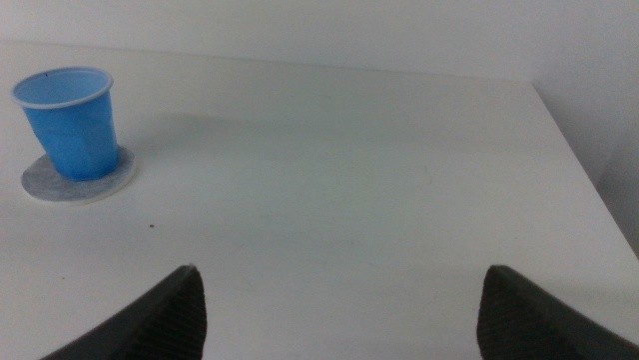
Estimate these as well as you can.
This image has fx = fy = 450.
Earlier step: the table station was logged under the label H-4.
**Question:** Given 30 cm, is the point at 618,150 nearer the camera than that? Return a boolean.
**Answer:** false

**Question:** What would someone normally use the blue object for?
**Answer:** Holding drinks

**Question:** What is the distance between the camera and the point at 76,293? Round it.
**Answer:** 29 cm

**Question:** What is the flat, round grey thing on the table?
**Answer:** A coaster

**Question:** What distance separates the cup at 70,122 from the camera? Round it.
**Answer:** 34 cm

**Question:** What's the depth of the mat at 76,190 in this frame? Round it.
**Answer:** 37 cm

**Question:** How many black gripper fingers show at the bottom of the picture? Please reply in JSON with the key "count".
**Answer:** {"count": 2}

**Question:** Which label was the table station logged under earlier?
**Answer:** The table station was logged under the label H-4.

